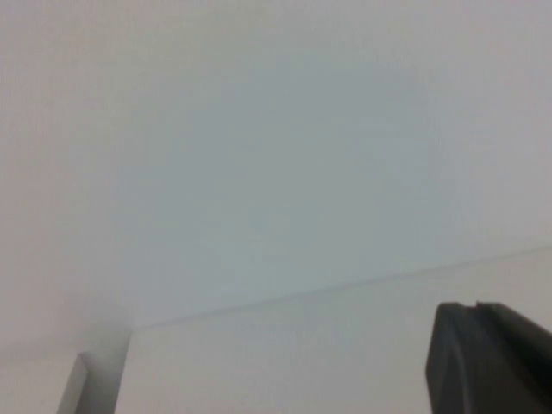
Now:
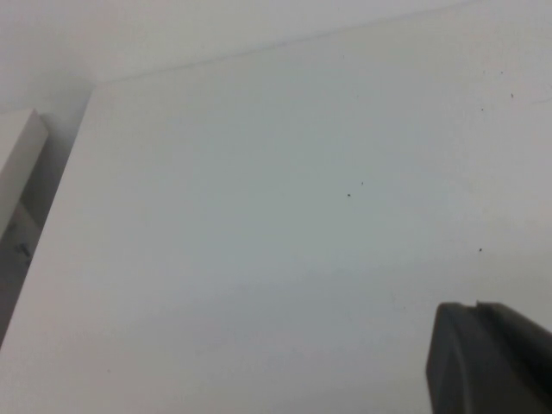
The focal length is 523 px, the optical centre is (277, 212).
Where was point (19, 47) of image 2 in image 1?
[70, 302]
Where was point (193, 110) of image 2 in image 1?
[225, 367]
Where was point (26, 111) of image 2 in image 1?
[70, 356]
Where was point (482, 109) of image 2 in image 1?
hidden
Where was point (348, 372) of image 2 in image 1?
out of view
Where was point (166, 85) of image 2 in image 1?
[198, 334]
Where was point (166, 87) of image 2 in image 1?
[198, 336]
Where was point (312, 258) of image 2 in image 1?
out of view
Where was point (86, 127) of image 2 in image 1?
[128, 381]
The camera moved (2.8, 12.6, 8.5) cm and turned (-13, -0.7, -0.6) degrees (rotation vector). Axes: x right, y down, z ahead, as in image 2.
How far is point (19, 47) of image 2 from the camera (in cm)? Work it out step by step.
Match in image 1: (70, 302)
Lens distortion: small
With the camera's turn undone = (70, 302) rotated by (13, 0.7, 0.6) degrees = (80, 180)
Parallax in y = 180 - 47 = 133 px
Pixels from centre = 180 - 212 = -32 px
Depth = (focal length * move down - pixels from centre * move ahead) / parallax = (523 * 12.6 - (-32) * 8.5) / 133 = (6589.8 - (-272)) / 133 = 6861.8 / 133 = 51.6 cm
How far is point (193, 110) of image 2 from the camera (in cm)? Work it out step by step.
Match in image 1: (225, 367)
Lens distortion: small
With the camera's turn undone = (225, 367) rotated by (13, 0.7, 0.6) degrees = (232, 243)
Parallax in y = 243 - 110 = 133 px
Pixels from centre = 243 - 212 = 31 px
Depth = (focal length * move down - pixels from centre * move ahead) / parallax = (523 * 12.6 - 31 * 8.5) / 133 = (6589.8 - 263.5) / 133 = 6326.3 / 133 = 47.6 cm
